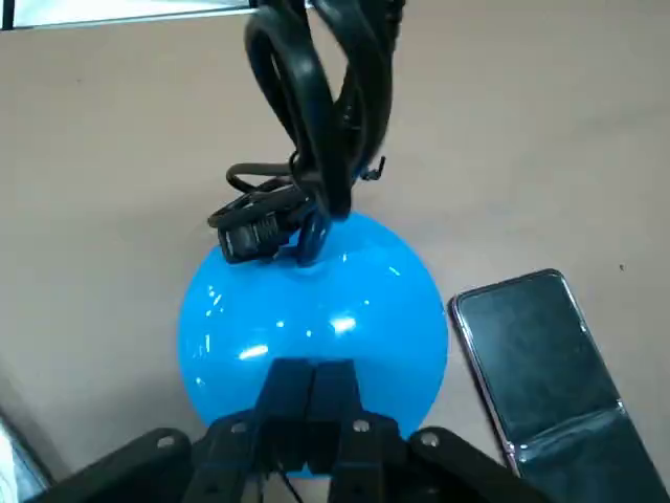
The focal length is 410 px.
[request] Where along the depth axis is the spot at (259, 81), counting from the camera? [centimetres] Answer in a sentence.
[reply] From the lens, the spot at (259, 81) is about 9.7 centimetres away.
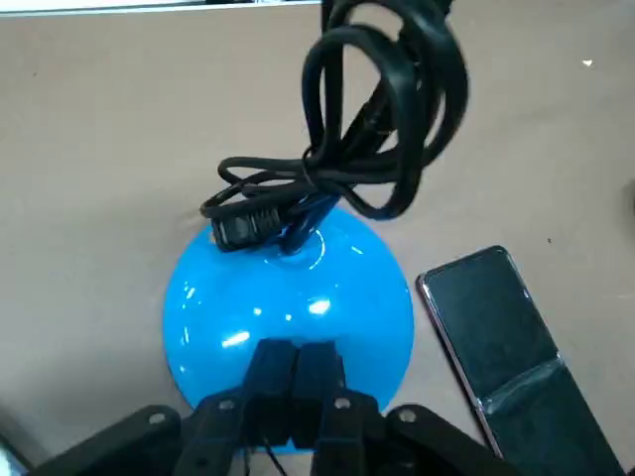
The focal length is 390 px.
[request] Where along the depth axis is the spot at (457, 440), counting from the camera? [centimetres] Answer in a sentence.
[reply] From the lens, the spot at (457, 440) is about 8.3 centimetres away.
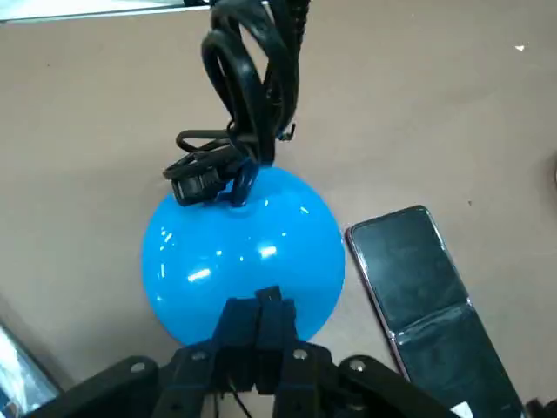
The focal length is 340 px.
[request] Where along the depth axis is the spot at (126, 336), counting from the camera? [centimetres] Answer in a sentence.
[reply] From the lens, the spot at (126, 336) is about 21.0 centimetres away.
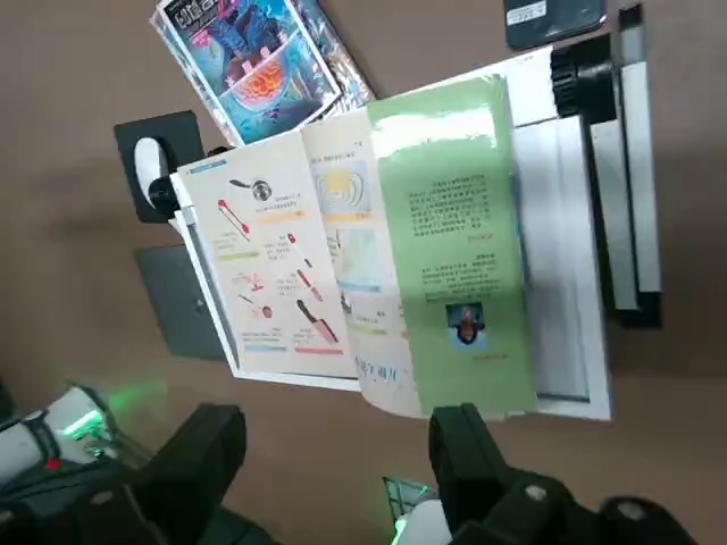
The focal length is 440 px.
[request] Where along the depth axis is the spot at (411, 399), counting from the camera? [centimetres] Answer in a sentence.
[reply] From the lens, the spot at (411, 399) is about 35.1 centimetres away.
